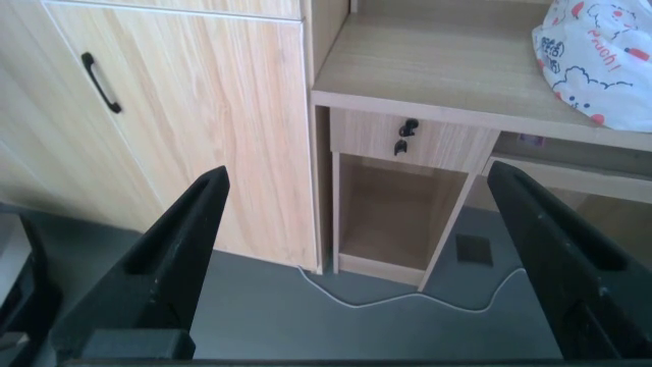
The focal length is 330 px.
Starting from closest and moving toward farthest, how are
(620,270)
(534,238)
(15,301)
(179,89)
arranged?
(620,270)
(534,238)
(179,89)
(15,301)

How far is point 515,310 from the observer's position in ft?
3.385

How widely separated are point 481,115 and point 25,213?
1.588 meters

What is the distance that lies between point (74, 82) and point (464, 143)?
77.0 cm

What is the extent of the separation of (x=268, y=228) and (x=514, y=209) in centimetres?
84.6

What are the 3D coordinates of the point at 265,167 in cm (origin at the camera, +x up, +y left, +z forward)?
(5.1, 13.3, 73.9)

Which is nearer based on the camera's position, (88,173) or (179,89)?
(179,89)

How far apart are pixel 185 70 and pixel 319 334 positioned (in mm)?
793

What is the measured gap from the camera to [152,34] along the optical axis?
554 mm

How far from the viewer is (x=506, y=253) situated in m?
1.143

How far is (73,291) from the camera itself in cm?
109.0

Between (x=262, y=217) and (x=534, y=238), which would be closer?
(x=534, y=238)

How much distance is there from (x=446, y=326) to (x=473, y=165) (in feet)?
1.952

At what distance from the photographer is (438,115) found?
1.810 feet

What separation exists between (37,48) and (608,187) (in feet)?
3.567

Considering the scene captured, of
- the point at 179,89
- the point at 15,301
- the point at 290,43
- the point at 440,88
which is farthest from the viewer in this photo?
the point at 15,301

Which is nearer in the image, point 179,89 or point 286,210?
point 179,89

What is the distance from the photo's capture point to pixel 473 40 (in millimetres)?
681

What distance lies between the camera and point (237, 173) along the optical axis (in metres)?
0.774

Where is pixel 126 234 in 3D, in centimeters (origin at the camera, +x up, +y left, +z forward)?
(-16.0, 72.7, 122.3)

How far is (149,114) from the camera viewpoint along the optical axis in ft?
2.285

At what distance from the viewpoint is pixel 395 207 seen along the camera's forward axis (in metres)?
1.123

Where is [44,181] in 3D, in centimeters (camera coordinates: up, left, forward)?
(2.9, 87.3, 103.7)
